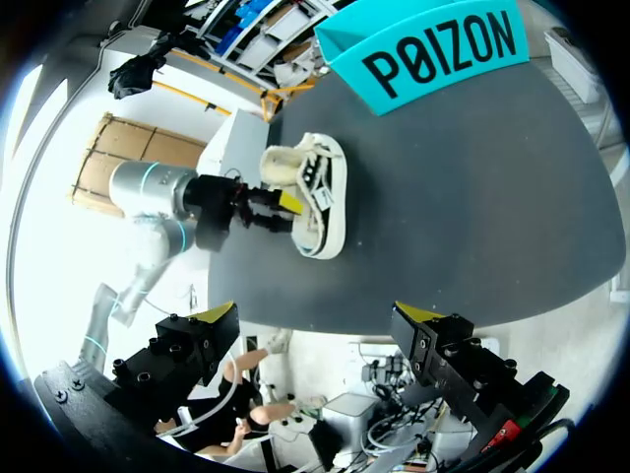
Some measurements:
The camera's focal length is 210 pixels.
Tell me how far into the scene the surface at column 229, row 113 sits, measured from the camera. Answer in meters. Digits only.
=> 1.442
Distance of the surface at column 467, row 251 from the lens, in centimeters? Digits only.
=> 21.5
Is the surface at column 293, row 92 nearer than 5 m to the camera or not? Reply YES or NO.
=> YES.
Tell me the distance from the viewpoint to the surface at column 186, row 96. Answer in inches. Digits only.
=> 43.1
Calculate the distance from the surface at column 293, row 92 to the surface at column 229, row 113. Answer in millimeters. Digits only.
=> 1036
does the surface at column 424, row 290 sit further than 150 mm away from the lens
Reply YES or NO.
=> YES.
